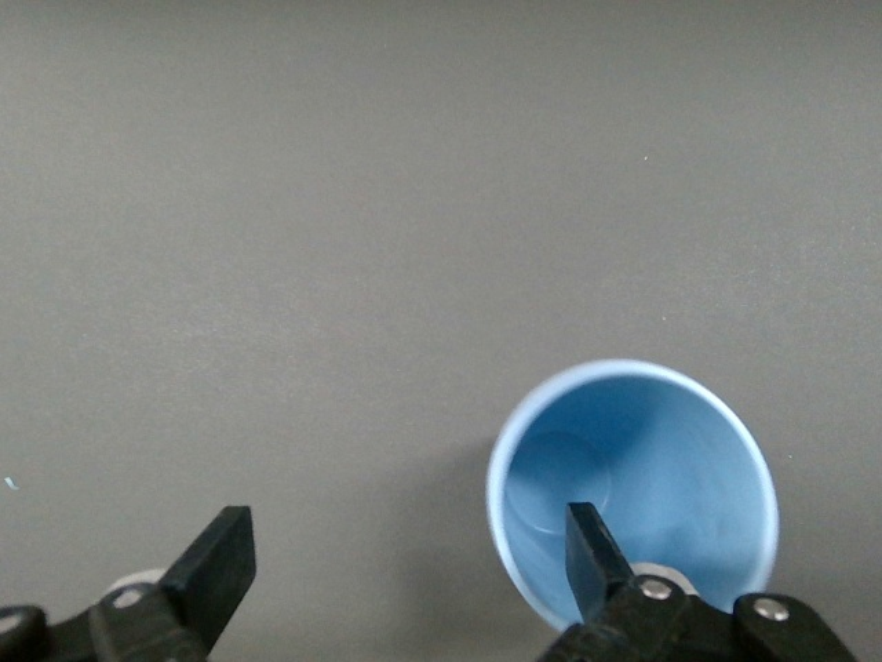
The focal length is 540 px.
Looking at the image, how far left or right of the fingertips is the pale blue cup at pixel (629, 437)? Right 8.8 cm
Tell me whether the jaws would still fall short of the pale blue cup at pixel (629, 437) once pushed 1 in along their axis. Yes
